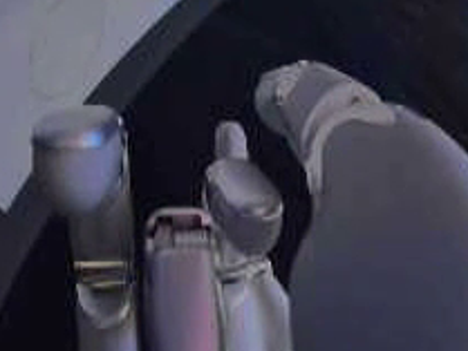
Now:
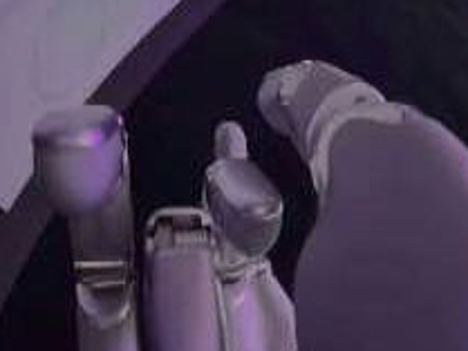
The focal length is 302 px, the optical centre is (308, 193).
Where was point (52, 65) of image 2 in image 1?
[50, 65]
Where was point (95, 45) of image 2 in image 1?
[93, 45]
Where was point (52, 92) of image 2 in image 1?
[50, 92]
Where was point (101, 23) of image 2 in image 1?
[100, 23]
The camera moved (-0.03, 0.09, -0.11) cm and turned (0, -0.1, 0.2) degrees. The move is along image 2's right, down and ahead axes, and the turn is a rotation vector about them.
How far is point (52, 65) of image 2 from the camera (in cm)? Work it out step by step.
Same point in image 1: (50, 65)
Lens distortion: too large to triangulate
Depth ≈ 14.6 cm
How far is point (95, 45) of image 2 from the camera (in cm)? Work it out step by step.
Same point in image 1: (93, 45)
Lens distortion: too large to triangulate
Depth ≈ 18.1 cm
